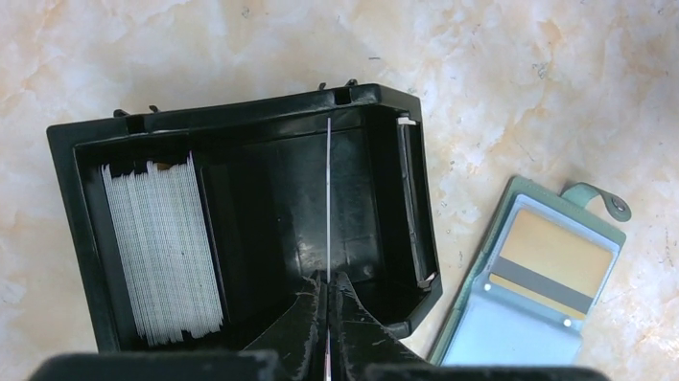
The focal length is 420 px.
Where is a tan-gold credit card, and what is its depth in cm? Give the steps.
Pixel: (550, 263)
Endpoints: (535, 299), (567, 230)
Size in pixels = √((567 − 535)² + (299 − 230)²) = 76 px
Actual size ≈ 5.3 cm
Distance from the camera = focal length × actual size / size in pixels = 420 × 5.3 / 76 = 29.3 cm
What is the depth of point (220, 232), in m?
0.208
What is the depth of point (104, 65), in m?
0.235
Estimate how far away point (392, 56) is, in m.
0.262
